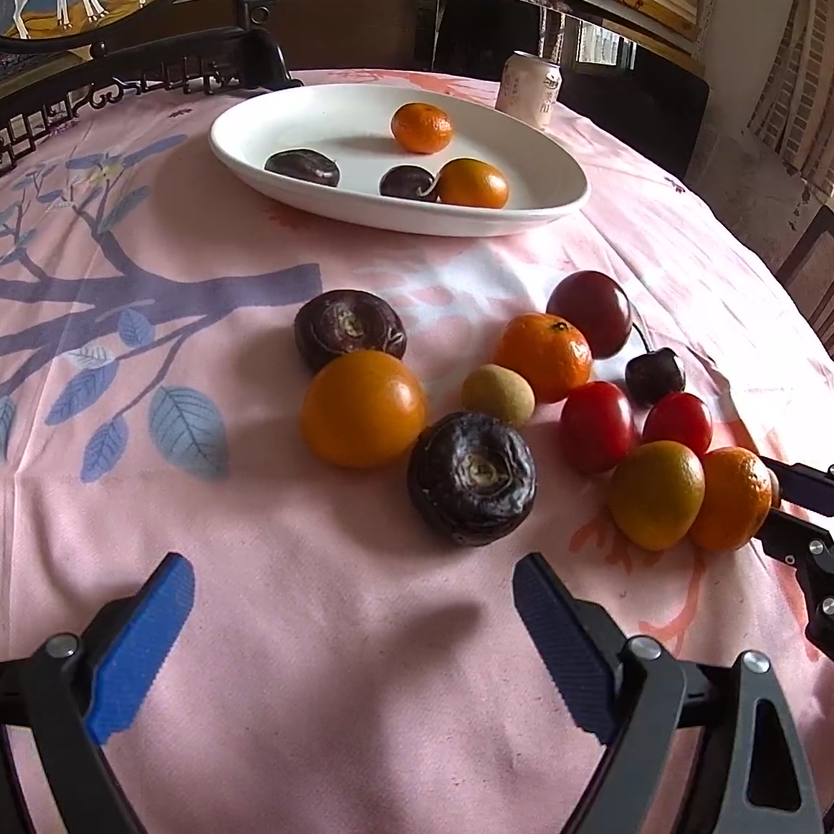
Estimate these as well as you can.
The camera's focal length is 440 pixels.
the large dark fruit @ x=468, y=467 how wide
Reply in plain English.
Probably around 3.9 cm.

Work out how far the dark cherry @ x=656, y=373 is from the camera's viewpoint. Reply in plain English.
Roughly 15.3 cm.

What's the z-distance of the dark wrinkled fruit @ x=298, y=163 from the camera? Reply in plain English.
The dark wrinkled fruit @ x=298, y=163 sits about 19.8 cm away.

Work out how far the white plate @ x=342, y=121 is from the dark cherry @ x=656, y=373. Reply in plain English.
roughly 30.6 cm

